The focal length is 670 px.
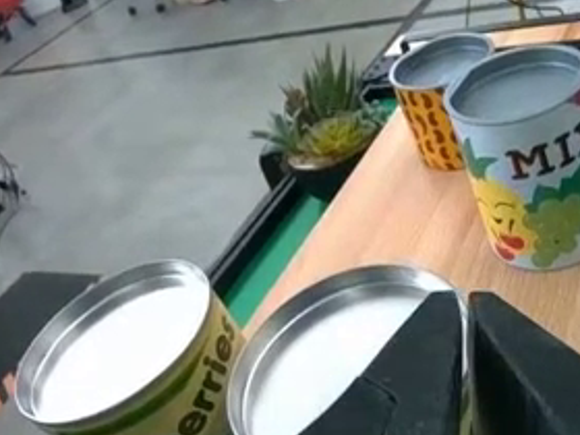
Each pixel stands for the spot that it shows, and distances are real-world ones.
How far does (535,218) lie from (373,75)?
0.548 meters

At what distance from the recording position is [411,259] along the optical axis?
34.1 centimetres

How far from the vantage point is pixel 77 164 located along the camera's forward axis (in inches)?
127.13

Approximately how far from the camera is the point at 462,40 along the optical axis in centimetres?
39.2

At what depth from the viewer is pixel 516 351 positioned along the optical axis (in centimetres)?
7.8

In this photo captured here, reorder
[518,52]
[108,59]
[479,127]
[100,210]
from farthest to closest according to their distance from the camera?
[108,59]
[100,210]
[518,52]
[479,127]

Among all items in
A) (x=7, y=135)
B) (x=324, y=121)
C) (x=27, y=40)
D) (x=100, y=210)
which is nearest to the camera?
(x=324, y=121)

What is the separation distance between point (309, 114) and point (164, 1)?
444.0cm

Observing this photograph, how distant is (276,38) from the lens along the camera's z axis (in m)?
3.553

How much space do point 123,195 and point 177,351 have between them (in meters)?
2.675

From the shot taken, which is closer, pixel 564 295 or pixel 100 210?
pixel 564 295

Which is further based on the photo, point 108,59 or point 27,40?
point 27,40

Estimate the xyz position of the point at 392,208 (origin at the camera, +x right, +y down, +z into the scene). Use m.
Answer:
(0.060, -0.005, 0.382)

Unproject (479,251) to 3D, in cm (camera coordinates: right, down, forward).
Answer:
(9.4, 1.7, 32.3)

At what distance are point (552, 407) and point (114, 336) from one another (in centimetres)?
18.4

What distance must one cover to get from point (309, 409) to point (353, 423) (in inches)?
4.16

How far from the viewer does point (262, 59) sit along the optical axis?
133.85 inches

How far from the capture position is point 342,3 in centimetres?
362.3

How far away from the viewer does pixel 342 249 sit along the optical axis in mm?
372

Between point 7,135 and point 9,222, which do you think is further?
point 7,135

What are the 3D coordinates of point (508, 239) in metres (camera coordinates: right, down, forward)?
(0.099, 0.010, 0.294)

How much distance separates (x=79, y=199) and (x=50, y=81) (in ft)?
5.709

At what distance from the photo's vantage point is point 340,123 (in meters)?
0.647
